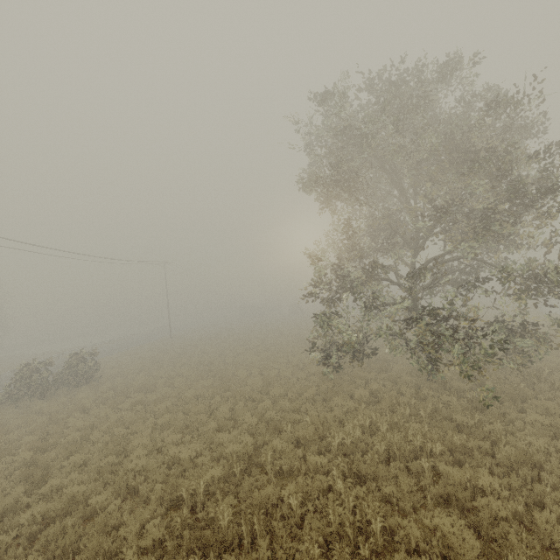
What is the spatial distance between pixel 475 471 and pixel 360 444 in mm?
3054

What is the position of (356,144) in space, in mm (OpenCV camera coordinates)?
(3647, -6439, 13336)

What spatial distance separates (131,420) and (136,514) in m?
7.08

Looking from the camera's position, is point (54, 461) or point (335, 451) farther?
point (54, 461)

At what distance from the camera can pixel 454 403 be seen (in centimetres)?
1035

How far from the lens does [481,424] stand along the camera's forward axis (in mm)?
9203

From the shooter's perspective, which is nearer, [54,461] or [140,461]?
[140,461]

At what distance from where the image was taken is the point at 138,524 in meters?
6.80

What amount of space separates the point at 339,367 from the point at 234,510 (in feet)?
30.1

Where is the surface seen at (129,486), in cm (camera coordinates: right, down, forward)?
(-448, 615, 835)

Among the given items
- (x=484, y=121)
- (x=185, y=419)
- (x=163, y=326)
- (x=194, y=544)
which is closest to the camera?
(x=194, y=544)

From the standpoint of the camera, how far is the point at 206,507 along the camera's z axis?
7027 millimetres

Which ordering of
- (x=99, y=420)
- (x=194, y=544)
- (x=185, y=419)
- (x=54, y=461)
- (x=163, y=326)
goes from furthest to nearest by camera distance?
(x=163, y=326), (x=99, y=420), (x=185, y=419), (x=54, y=461), (x=194, y=544)

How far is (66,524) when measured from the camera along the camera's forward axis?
714cm

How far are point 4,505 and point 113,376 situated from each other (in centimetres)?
1564

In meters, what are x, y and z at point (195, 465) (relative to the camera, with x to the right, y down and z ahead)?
(-2.79, 6.11, 9.24)

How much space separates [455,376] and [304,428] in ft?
25.7

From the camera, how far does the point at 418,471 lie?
757 centimetres

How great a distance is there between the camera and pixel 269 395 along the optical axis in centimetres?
1470

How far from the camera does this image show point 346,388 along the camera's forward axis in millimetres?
14031

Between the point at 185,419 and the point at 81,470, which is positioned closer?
the point at 81,470
